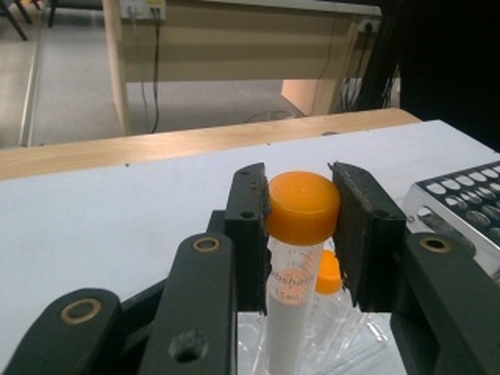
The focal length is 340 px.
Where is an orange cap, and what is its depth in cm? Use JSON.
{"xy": [328, 282], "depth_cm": 16.3}
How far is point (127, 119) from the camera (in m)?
1.630
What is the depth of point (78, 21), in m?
3.459
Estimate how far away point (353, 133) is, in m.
0.574
